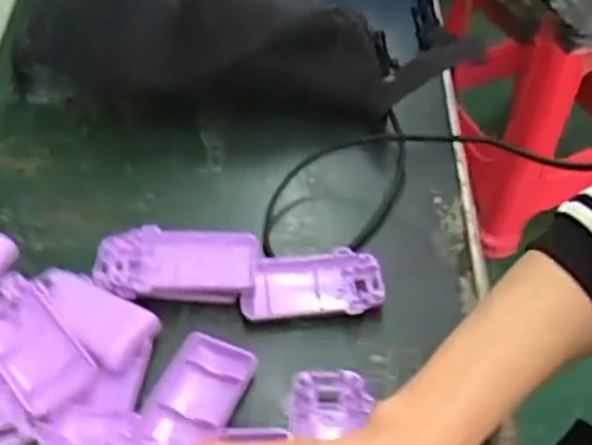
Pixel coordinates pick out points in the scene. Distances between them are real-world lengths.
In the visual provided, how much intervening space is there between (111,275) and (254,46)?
21.9cm

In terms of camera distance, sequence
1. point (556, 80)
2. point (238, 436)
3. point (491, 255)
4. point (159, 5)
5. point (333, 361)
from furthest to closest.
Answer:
1. point (491, 255)
2. point (556, 80)
3. point (159, 5)
4. point (333, 361)
5. point (238, 436)

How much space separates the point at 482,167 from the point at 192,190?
2.965 feet

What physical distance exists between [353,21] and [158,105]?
17.1 centimetres

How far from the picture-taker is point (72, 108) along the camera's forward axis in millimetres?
622

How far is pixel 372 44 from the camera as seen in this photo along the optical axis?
1.970ft

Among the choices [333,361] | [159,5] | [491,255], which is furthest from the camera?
[491,255]

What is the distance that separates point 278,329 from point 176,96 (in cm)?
22.9

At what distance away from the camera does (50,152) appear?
576mm

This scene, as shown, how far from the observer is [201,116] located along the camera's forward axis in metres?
0.617

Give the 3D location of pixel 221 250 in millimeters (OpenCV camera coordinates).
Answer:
(-51, 20, 494)

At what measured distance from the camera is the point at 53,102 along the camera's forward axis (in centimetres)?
62.1

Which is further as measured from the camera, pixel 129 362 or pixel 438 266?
pixel 438 266

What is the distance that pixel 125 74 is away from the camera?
591 millimetres

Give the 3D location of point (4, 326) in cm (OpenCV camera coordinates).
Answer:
(-18.5, 6.6, 46.1)

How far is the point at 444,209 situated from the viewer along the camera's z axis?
1.812 feet

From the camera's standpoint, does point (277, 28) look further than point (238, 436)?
Yes

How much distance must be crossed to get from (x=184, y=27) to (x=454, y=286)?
0.915ft

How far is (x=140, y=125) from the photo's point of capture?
61.2 cm

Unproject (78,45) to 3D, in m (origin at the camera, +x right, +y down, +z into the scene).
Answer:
(-0.169, -0.136, 0.585)

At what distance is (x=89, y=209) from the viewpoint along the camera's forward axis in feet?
1.811

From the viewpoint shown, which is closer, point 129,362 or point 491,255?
point 129,362

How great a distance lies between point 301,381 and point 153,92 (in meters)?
0.287
